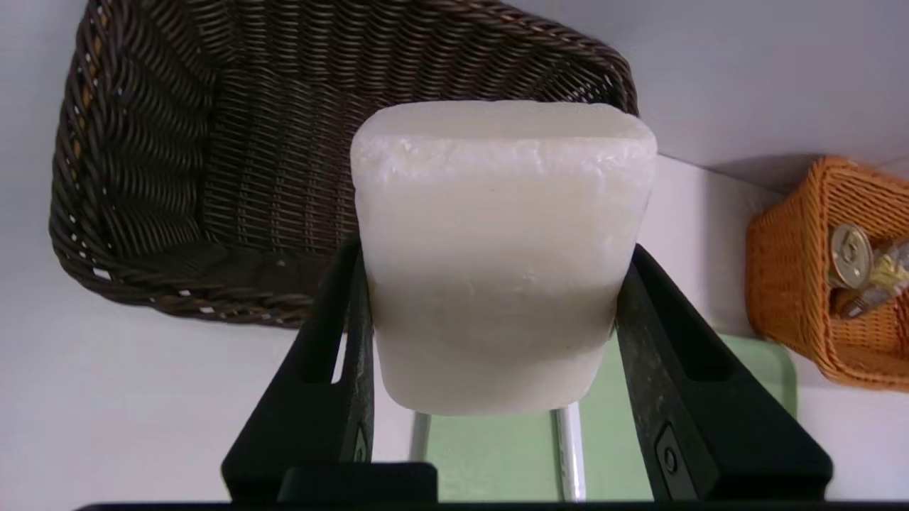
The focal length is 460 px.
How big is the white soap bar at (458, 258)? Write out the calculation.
Actual span: about 6.2 cm
Endpoints: (364, 258), (630, 258)
Span in pixels = 630 - 364 = 266 px
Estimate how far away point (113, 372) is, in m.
0.272
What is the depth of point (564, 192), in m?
0.096
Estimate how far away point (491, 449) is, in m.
0.346
